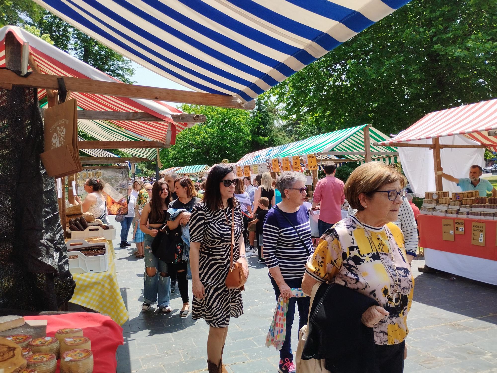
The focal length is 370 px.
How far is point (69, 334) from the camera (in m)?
2.008
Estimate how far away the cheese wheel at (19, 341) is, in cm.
186.8
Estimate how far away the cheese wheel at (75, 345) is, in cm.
192.0
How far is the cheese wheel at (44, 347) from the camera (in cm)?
187.1
